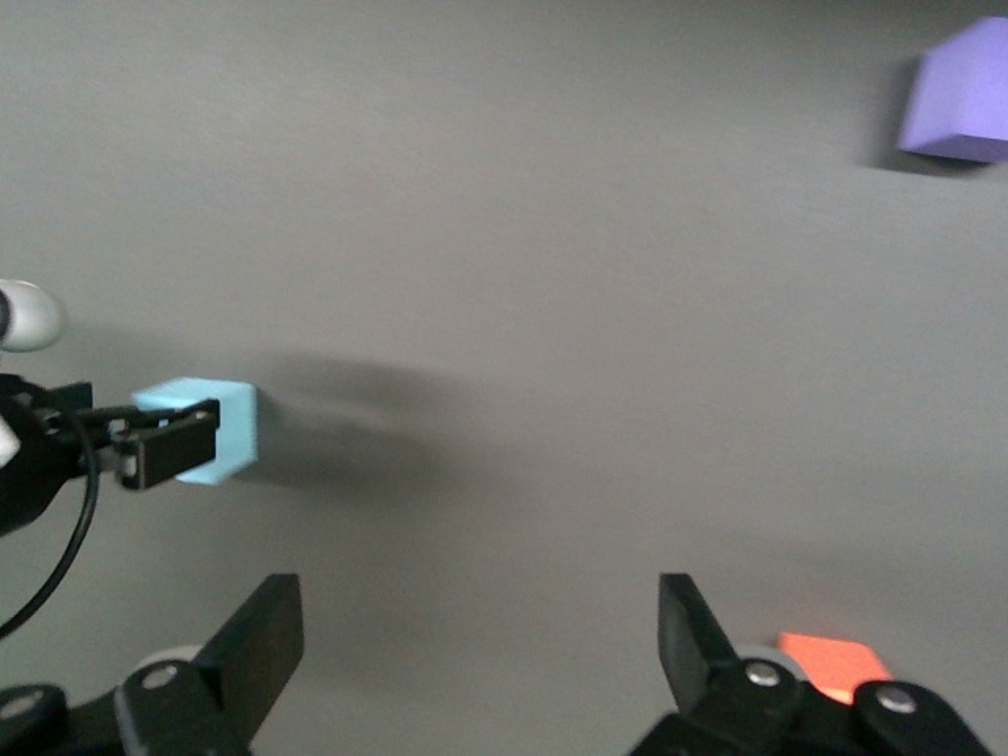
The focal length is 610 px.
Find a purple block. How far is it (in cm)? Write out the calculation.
Location: (956, 114)
Opposite edges: (953, 37), (953, 156)
Size in pixels = 156 − 37 = 119 px
Real size ≈ 6.7 cm
Depth = focal length × real size ÷ size in pixels = 610 × 6.7 ÷ 119 = 34.3 cm
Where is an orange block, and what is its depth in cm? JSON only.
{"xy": [838, 665], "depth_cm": 42.8}
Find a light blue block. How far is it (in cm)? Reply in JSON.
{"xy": [237, 433], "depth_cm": 45.1}
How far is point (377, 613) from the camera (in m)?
0.499
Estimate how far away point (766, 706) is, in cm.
9.6
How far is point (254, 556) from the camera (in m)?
0.502
